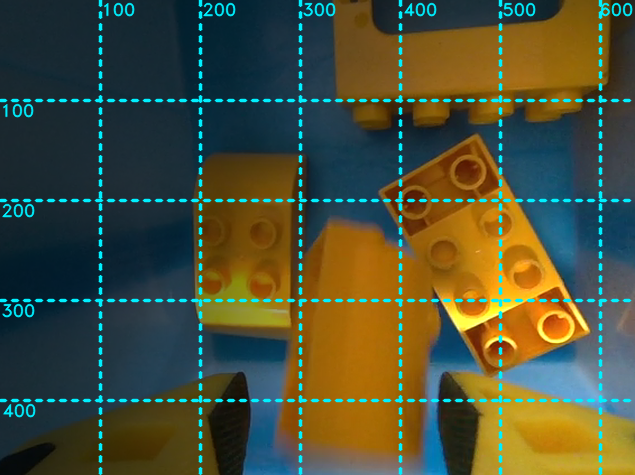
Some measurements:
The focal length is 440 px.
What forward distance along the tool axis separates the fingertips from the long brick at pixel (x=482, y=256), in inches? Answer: About 1.5 inches
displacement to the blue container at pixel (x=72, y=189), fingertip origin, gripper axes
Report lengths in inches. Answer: 2.6 inches left; 1.4 inches up; 1.2 inches forward
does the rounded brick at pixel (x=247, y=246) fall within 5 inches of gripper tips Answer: Yes
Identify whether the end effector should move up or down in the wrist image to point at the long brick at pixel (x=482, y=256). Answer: Up
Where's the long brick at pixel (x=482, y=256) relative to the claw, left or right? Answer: Right
